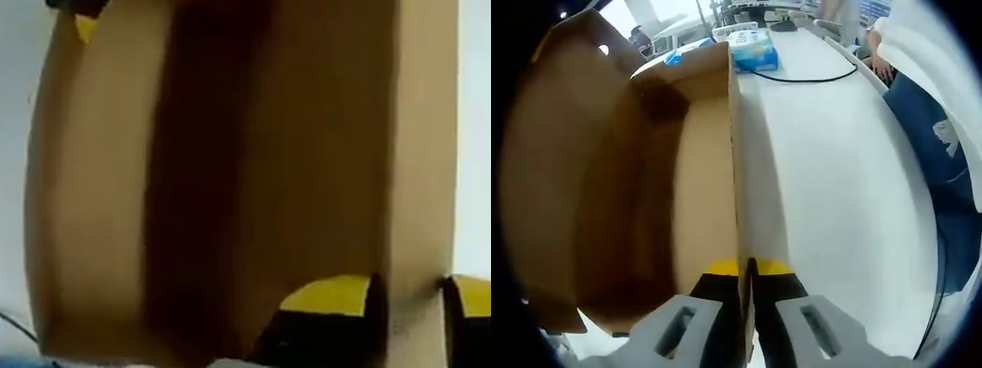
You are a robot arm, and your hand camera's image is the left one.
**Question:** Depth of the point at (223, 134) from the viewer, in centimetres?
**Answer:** about 32.3 centimetres

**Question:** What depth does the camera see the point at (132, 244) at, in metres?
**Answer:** about 0.310 metres

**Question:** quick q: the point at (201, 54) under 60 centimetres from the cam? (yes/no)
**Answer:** yes

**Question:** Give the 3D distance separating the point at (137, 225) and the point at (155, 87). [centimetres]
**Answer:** about 11.3 centimetres

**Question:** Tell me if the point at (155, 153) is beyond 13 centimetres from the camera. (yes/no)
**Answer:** yes

